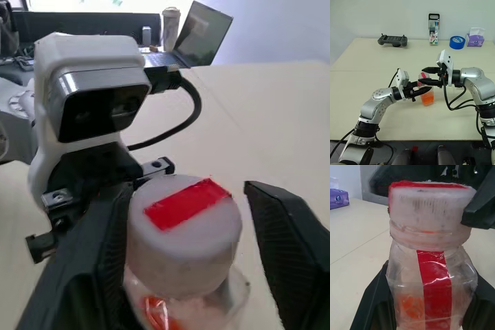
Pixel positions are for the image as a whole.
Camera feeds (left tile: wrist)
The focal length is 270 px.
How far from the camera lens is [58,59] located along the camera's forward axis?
0.11 metres

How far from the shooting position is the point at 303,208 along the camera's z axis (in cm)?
7.5

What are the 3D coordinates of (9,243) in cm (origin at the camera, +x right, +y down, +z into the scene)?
(-15.9, 8.1, 27.5)

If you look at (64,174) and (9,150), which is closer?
(64,174)

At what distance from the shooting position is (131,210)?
9.3cm

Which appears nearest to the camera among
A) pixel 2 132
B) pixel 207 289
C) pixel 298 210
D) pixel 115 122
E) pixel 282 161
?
pixel 298 210

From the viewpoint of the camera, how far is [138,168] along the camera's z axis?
156mm

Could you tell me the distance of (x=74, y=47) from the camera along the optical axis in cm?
11.4

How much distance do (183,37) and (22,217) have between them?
40.43 inches

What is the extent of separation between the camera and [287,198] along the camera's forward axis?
0.08 m

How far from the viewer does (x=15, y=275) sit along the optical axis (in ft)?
0.81

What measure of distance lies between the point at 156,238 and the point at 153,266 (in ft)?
0.04

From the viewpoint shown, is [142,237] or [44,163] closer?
[142,237]

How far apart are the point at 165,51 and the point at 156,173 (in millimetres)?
1155

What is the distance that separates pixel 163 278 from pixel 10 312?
0.667 ft

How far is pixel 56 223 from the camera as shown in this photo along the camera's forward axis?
5.29 inches

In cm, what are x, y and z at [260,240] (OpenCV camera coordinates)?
(3.3, 2.6, 9.2)

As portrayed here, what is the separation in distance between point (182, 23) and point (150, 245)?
1255 mm

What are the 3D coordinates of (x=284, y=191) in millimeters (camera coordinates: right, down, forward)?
(39, 9, 87)

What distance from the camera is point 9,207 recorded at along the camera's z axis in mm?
314

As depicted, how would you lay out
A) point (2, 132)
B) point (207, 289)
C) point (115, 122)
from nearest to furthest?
point (207, 289)
point (115, 122)
point (2, 132)

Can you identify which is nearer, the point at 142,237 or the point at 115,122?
the point at 142,237
